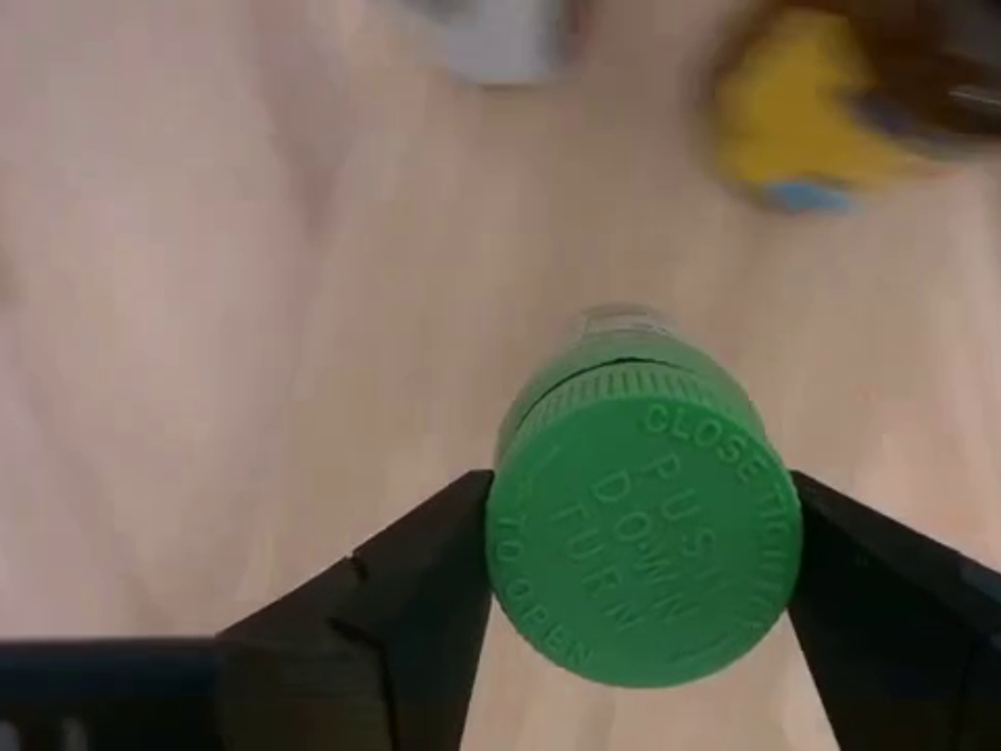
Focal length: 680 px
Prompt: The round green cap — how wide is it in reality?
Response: 1.6 in

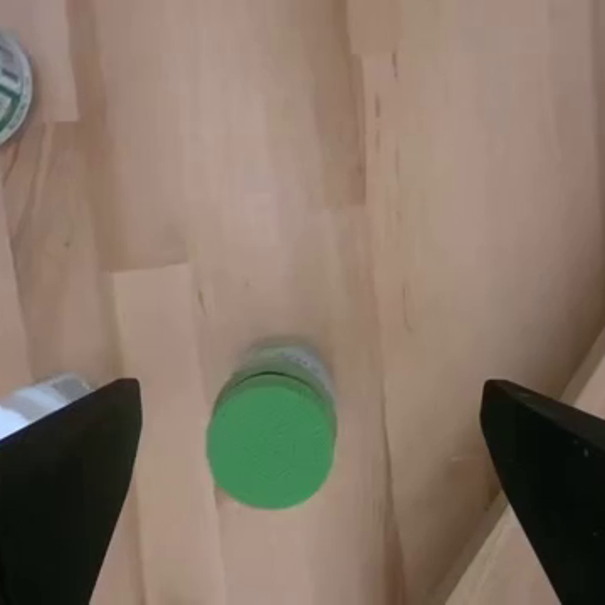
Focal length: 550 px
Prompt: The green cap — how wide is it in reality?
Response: 1.7 in

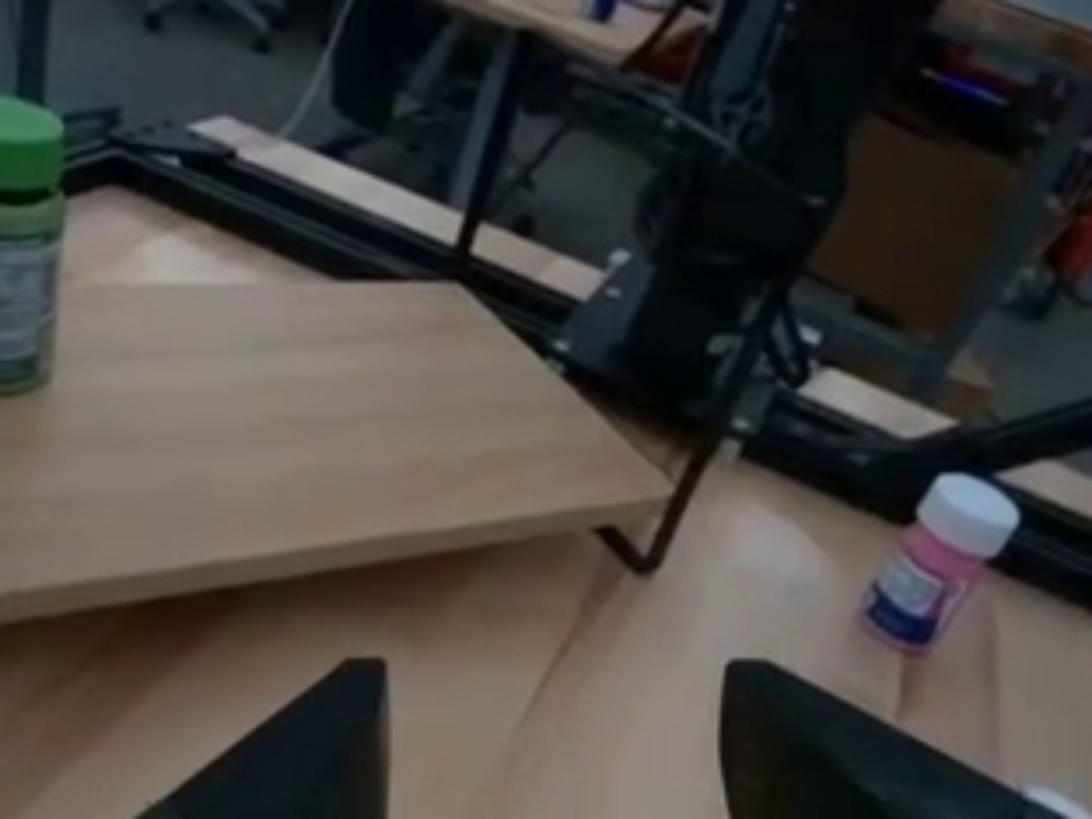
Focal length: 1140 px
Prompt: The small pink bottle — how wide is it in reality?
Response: 1.4 in

